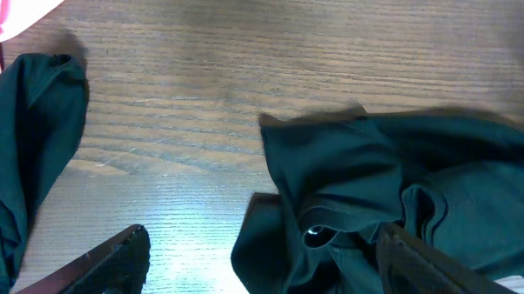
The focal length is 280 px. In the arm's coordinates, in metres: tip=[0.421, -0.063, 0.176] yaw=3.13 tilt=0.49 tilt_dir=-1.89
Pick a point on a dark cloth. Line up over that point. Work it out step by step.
Dark cloth: at (31, 103)
Going straight down, the gripper lands at: (225, 173)
Offset right in the picture ≈ -0.145 m
Offset up in the picture ≈ 0.058 m
Picture right, in the arm's axes = (cos(yaw), sin(yaw)) = (cos(3.13), sin(3.13)) = (-1.000, 0.012)
Picture up, in the arm's axes = (-sin(yaw), cos(yaw)) = (-0.012, -1.000)
Move = offset right · picture right + offset up · picture up = -0.145 · (-1.000, 0.012) + 0.058 · (-0.012, -1.000) = (0.144, -0.060) m
New position = tip + move = (0.421, -0.063) + (0.144, -0.060) = (0.565, -0.123) m
Length of the move = √(0.144² + (-0.060)²) = 0.156 m
Lined up before moving (within 0.02 m)? 0.156 ≥ 0.02, so no
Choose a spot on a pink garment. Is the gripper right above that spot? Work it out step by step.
Pink garment: at (14, 2)
Going straight down, the gripper lands at: (225, 173)
Offset right in the picture ≈ -0.181 m
Offset up in the picture ≈ 0.148 m
Picture right, in the arm's axes = (cos(yaw), sin(yaw)) = (cos(3.13), sin(3.13)) = (-1.000, 0.012)
Picture up, in the arm's axes = (-sin(yaw), cos(yaw)) = (-0.012, -1.000)
Move = offset right · picture right + offset up · picture up = -0.181 · (-1.000, 0.012) + 0.148 · (-0.012, -1.000) = (0.179, -0.150) m
New position = tip + move = (0.421, -0.063) + (0.179, -0.150) = (0.600, -0.213) m
Length of the move = √(0.179² + (-0.150)²) = 0.234 m
Lined up (within 0.02 m)? 0.234 ≥ 0.02, so no
